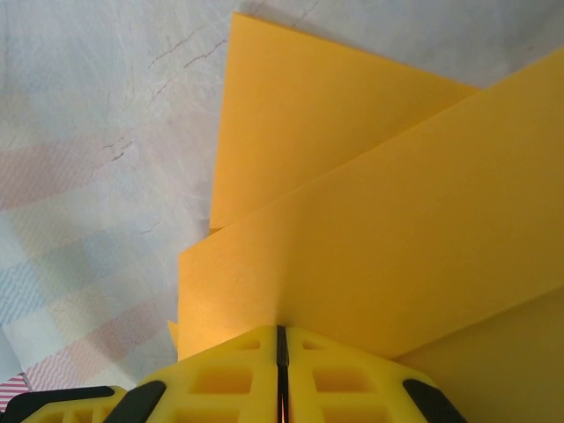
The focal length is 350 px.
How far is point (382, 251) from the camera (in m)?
0.064
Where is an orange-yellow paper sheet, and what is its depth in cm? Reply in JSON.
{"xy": [310, 101], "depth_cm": 6.2}
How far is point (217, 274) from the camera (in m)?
0.095
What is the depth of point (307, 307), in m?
0.080
